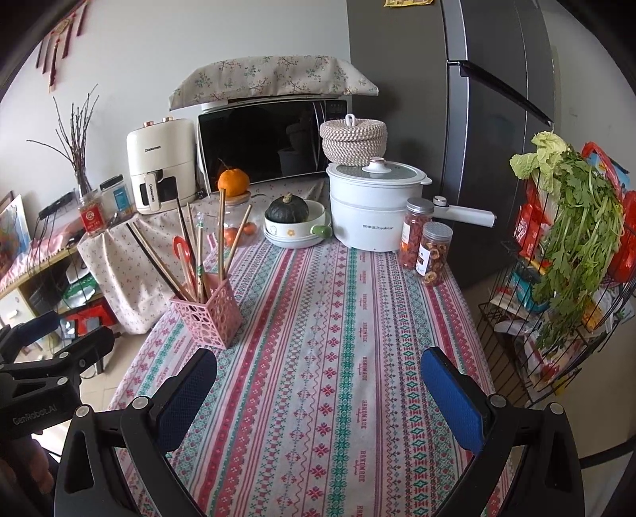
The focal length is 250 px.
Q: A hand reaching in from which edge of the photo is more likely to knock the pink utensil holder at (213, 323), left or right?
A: left
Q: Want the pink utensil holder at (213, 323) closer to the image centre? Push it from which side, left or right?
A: left
